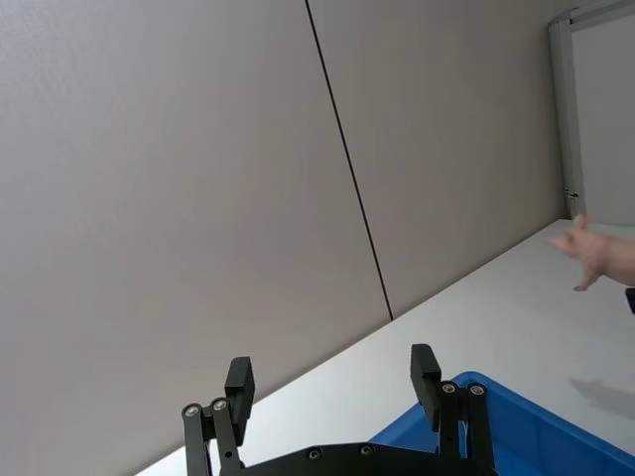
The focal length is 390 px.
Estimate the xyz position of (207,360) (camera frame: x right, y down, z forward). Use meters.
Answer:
(-0.138, 0.159, 0.483)

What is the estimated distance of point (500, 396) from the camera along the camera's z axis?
0.326m

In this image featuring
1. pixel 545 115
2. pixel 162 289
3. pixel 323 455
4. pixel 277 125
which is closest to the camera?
pixel 323 455

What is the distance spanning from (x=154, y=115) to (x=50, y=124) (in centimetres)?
9.7

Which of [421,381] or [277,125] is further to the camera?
[277,125]

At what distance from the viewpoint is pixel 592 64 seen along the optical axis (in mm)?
621

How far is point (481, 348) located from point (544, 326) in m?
0.087

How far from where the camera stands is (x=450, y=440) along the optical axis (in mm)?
137

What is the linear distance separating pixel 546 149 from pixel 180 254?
2.209ft

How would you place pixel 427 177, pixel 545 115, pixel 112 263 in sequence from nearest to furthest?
1. pixel 112 263
2. pixel 427 177
3. pixel 545 115

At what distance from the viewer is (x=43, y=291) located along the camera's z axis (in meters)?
0.392

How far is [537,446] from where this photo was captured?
310mm

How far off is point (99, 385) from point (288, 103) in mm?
393

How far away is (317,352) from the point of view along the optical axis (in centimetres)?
55.6

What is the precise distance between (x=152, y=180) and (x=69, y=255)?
0.112 m

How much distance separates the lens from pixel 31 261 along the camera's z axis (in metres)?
0.384

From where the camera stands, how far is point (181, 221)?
44.7cm

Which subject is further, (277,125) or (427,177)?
(427,177)

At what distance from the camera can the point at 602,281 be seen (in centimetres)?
54.5

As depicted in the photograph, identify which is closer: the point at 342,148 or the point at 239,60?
the point at 239,60

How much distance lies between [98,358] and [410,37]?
575 millimetres

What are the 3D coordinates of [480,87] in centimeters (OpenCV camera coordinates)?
(26.2, -23.5, 63.1)

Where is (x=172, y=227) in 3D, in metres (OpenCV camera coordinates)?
(-0.167, -0.005, 0.443)
